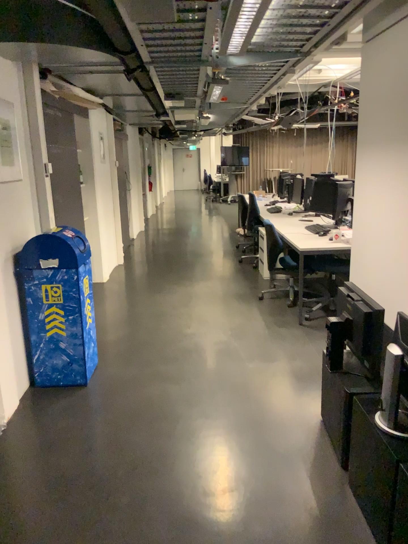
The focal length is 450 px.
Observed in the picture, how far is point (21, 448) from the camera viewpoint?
248 centimetres

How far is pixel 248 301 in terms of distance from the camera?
16.1 ft

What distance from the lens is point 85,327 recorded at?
3.17 m

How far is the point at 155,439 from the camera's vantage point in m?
2.54

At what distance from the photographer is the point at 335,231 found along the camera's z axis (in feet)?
14.1

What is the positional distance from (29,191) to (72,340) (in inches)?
41.8

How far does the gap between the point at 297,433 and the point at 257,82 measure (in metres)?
2.83

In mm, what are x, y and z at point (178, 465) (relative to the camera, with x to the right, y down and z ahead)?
(-126, 1021, 2324)

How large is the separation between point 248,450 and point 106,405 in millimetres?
991

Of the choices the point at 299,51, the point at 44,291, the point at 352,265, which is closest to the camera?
the point at 352,265

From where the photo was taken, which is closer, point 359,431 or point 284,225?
point 359,431

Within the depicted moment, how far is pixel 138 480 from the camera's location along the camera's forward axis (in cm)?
222

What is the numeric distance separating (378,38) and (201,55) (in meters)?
1.02

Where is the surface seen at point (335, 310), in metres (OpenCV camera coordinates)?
(0.72, 0.24, 2.46)

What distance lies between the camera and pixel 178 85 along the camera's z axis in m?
3.58

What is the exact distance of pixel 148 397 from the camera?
9.84 ft

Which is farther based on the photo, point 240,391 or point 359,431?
point 240,391

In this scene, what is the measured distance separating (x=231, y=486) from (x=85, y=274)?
1745mm

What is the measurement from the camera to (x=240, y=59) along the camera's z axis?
2836 millimetres

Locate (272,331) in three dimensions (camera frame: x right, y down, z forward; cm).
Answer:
(62, 59, 409)

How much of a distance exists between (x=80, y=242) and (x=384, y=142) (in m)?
2.14

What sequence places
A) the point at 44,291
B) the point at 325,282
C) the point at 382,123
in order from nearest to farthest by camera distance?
1. the point at 382,123
2. the point at 44,291
3. the point at 325,282

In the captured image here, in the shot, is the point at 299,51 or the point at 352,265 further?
the point at 299,51
